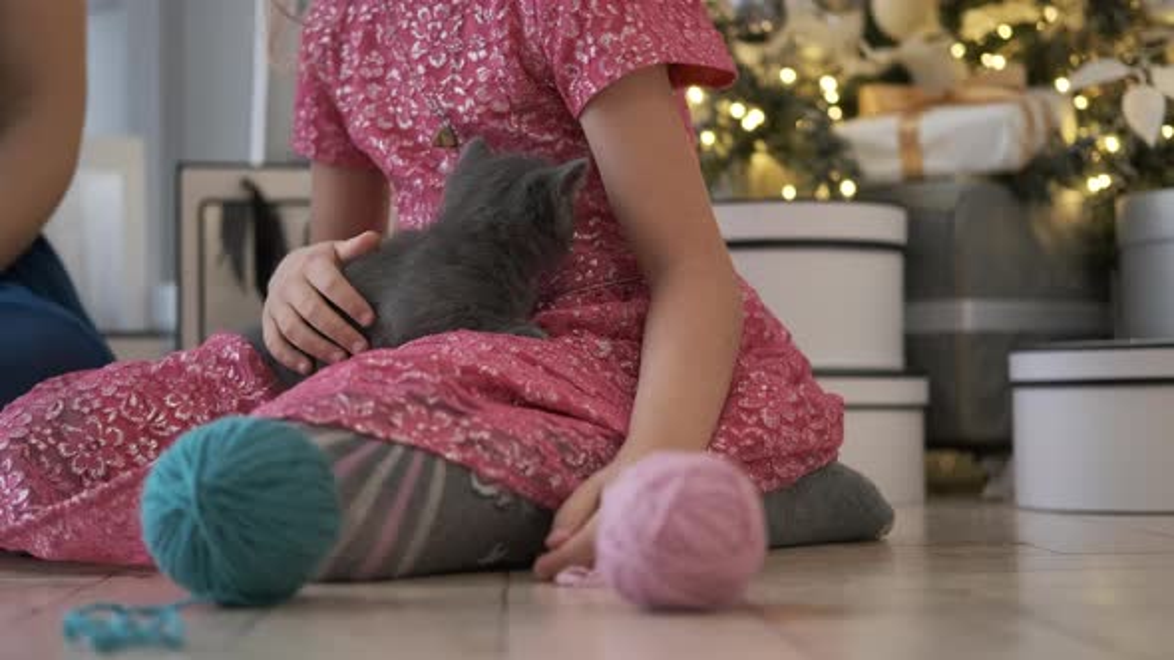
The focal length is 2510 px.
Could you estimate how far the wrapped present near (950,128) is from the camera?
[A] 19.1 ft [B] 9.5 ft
[B] 9.5 ft
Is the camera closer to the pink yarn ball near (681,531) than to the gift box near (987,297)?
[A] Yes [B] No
[A] Yes
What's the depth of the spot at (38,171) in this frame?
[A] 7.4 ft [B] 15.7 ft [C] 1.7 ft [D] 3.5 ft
[A] 7.4 ft
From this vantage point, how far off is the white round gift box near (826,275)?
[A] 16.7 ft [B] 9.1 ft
[B] 9.1 ft
